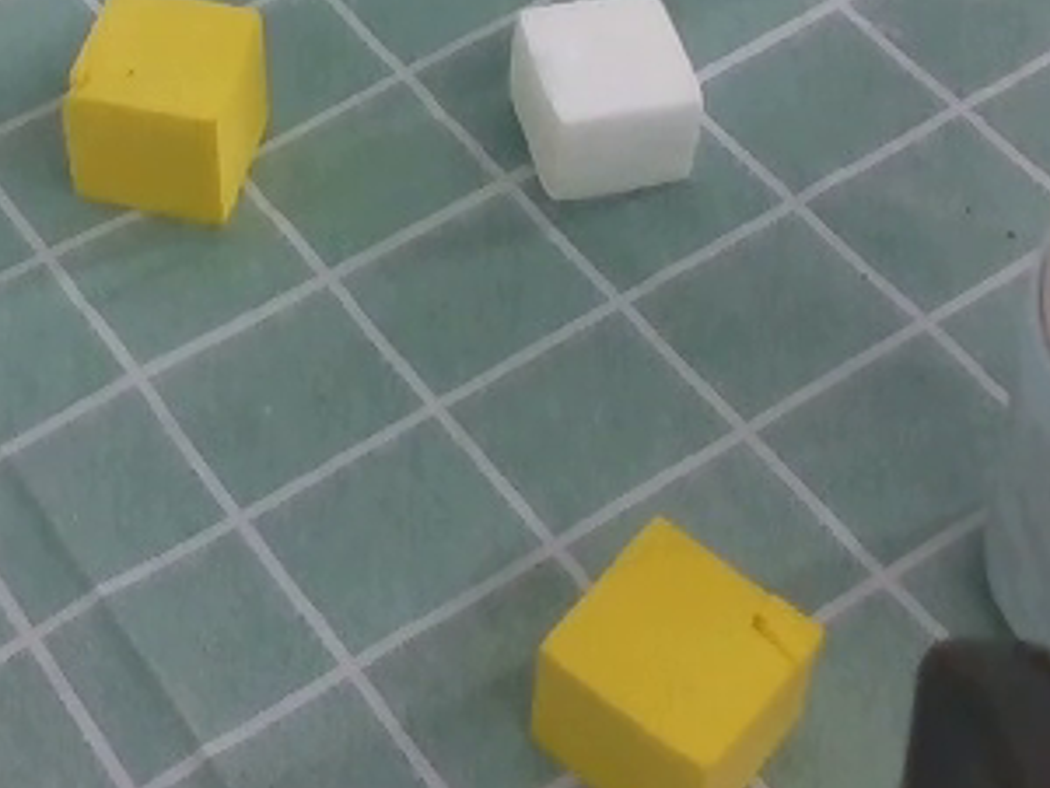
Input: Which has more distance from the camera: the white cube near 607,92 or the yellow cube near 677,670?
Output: the white cube
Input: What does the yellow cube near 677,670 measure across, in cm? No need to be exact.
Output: I'd estimate 4cm.
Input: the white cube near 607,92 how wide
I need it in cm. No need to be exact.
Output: 4cm, roughly.
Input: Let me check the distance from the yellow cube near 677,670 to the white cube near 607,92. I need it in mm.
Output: ~143mm
